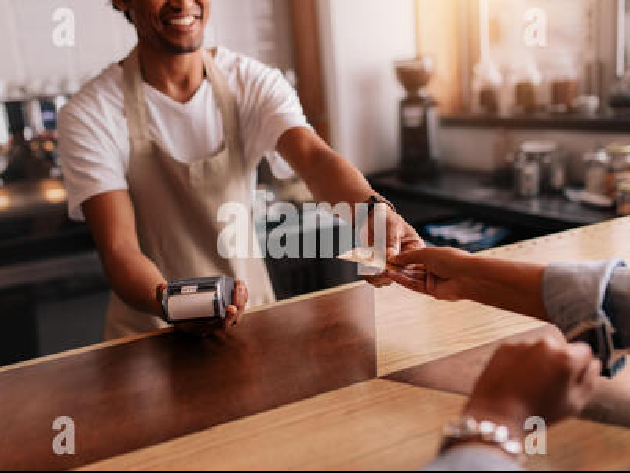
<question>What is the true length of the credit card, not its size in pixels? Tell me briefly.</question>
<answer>Somewhere around 0.08m.</answer>
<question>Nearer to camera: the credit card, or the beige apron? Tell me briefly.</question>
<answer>Closer: the credit card</answer>
